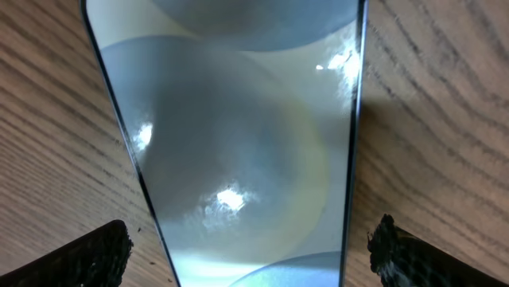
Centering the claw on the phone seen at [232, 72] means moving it 0.6 cm to the left and 5.8 cm up.
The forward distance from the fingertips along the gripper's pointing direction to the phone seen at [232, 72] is 0.5 cm.
